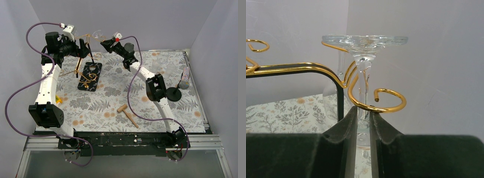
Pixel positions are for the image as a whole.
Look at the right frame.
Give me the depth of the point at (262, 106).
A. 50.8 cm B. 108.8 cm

A.

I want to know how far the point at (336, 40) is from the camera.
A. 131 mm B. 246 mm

A.

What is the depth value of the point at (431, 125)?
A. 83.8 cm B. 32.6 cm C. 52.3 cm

B.

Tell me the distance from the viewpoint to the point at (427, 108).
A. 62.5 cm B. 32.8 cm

B.

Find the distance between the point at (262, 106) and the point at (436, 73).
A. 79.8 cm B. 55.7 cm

B.

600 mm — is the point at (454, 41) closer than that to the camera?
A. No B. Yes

B.

